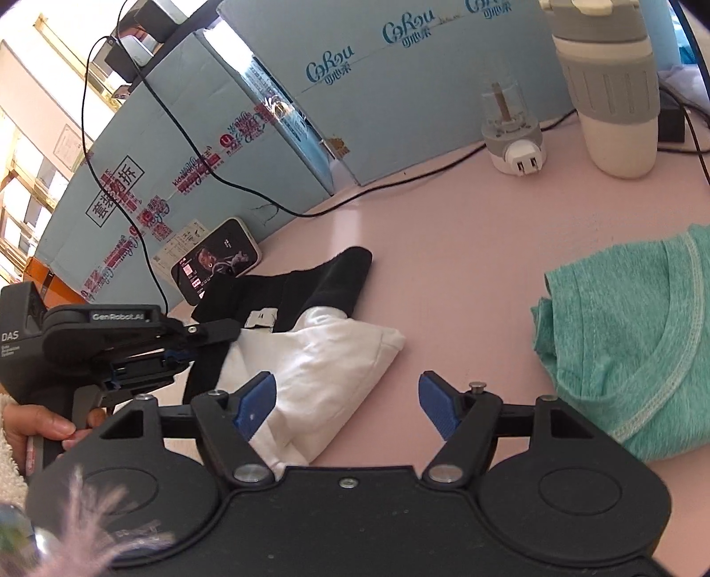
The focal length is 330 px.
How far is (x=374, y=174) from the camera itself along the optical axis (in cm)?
37.1

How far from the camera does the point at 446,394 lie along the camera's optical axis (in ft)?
0.342

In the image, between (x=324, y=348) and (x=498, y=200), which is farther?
(x=498, y=200)

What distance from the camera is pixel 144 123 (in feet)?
0.972

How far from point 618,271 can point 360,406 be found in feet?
0.593

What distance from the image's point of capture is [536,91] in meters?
0.249

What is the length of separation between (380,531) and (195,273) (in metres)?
0.463

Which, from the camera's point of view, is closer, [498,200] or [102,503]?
[102,503]

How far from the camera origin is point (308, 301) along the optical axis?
0.268 meters

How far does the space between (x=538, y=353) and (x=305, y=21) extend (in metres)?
0.335

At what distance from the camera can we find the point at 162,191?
366 mm

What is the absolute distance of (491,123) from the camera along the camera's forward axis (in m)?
0.248

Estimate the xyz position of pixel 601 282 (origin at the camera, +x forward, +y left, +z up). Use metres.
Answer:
(0.125, -0.124, 0.008)

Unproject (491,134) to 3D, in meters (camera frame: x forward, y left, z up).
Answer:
(0.244, -0.126, 0.145)

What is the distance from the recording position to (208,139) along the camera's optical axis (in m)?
0.330

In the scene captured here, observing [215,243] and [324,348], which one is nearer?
[324,348]

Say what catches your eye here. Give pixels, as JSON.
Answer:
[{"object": "teal shirt", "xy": [630, 355]}]

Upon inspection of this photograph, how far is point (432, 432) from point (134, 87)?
1.733 ft
